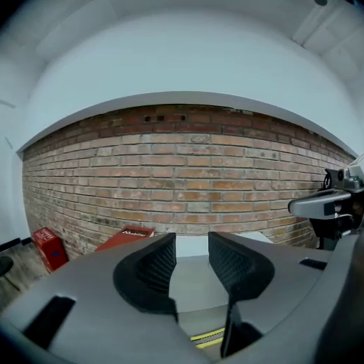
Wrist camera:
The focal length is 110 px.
Question: Estimate the distance from the camera to the spot at x=236, y=101.
Answer: 38.1 cm

Question: How far is the spot at x=236, y=101 from the spot at x=127, y=132?
Answer: 56.8 cm

Question: From the spot at x=101, y=119, how far is the spot at x=203, y=222?
Answer: 85.0 cm

Question: How far away does the spot at x=99, y=169 sit from the point where this was shot?
Answer: 54.0 cm

Question: Determine whether the spot at x=203, y=222 is positioned at a distance of less than 100 cm from the camera.
Answer: yes

Question: quick q: the spot at x=127, y=132 under 90 cm from the cam?
Answer: yes

Question: Depth reading at the spot at x=247, y=125?
Answer: 47.7 cm

Question: Find the depth of the spot at x=248, y=132.
Answer: 47.9 cm

